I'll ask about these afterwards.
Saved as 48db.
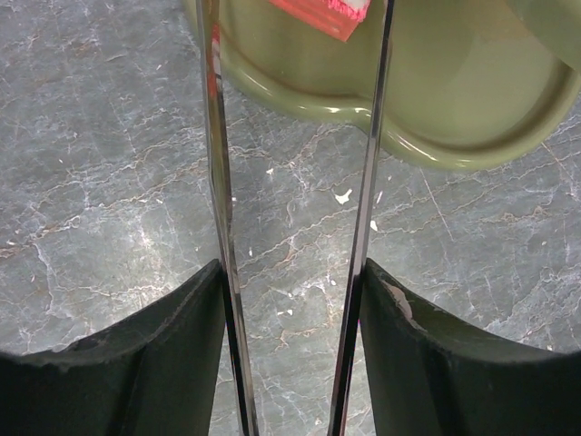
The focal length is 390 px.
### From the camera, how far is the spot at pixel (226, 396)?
about 0.234 metres

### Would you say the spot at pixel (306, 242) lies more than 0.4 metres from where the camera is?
no

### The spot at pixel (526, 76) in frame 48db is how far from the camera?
about 0.240 metres

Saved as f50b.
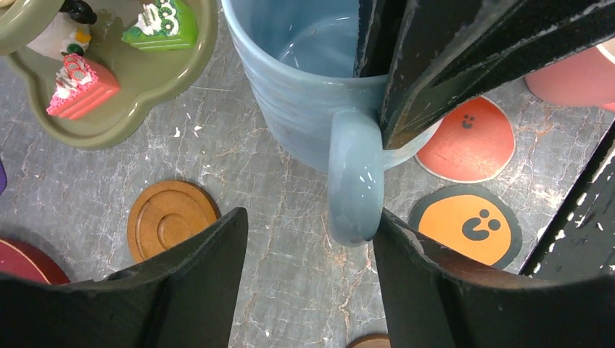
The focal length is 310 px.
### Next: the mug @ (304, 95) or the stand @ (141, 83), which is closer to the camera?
the mug

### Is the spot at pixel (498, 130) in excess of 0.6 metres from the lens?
no

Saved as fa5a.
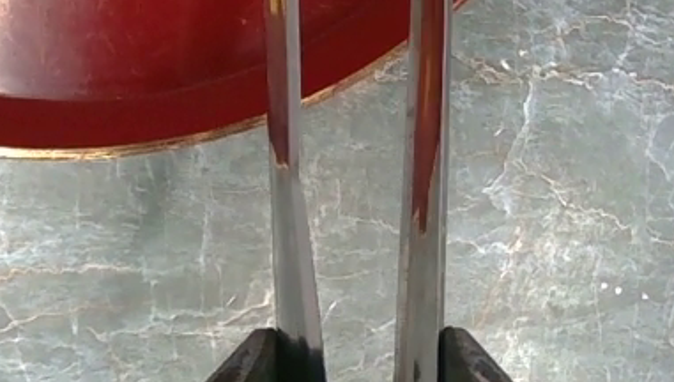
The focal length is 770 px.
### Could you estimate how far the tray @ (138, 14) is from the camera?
about 0.211 metres

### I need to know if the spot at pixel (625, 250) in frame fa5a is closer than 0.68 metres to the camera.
yes

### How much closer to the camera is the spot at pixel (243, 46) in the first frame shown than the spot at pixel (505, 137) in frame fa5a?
0.046 metres

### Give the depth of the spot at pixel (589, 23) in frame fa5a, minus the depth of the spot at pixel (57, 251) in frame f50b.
-0.113 metres

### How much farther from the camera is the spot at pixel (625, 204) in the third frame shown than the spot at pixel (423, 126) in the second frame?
0.175 metres

